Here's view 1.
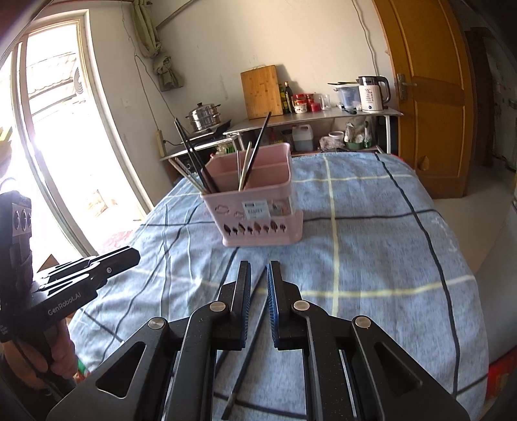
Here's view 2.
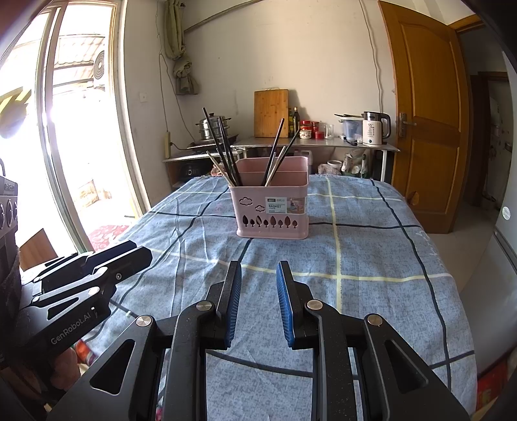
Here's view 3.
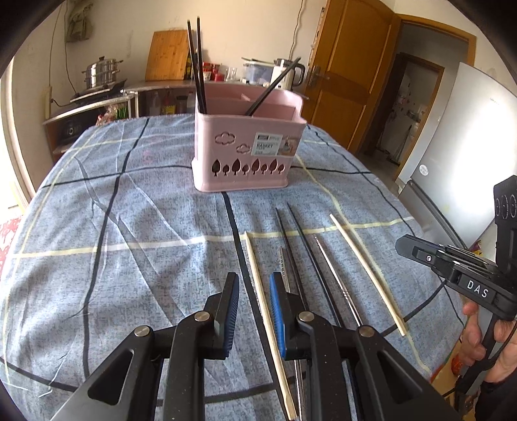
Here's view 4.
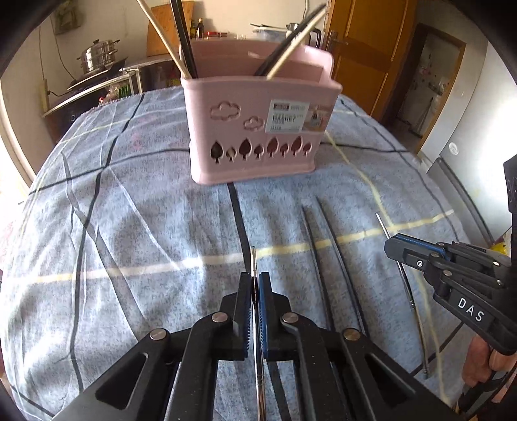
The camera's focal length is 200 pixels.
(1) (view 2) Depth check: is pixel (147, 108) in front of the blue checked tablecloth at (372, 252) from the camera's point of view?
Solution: No.
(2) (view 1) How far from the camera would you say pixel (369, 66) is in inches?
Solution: 40.5
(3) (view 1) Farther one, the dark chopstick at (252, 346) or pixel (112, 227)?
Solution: pixel (112, 227)
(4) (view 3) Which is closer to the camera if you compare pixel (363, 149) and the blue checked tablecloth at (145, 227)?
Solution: blue checked tablecloth at (145, 227)
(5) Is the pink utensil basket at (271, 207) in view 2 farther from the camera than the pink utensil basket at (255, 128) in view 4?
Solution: Yes.
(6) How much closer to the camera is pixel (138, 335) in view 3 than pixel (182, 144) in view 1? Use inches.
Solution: 60.7
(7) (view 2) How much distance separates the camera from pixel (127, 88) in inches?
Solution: 40.3
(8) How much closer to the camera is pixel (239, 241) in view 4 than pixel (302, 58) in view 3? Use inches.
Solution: 41.7
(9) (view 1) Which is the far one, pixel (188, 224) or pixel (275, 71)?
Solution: pixel (275, 71)
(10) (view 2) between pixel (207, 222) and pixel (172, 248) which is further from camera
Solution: pixel (207, 222)
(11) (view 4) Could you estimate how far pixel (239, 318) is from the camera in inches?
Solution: 3.2
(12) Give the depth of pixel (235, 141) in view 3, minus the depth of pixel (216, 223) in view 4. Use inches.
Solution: 2.3
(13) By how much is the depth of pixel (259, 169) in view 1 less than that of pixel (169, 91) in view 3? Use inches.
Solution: 31.3
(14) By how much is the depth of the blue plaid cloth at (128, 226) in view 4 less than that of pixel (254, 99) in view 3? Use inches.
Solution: 4.5
